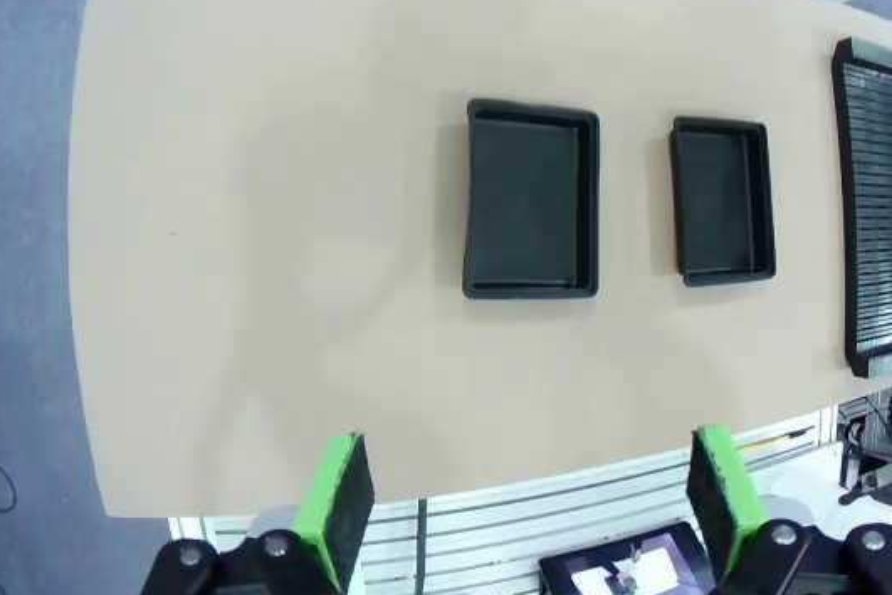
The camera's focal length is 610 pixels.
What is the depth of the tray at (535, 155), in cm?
59.1
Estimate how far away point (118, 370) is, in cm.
46.6
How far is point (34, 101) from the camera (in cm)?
107.3
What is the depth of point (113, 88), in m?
0.46
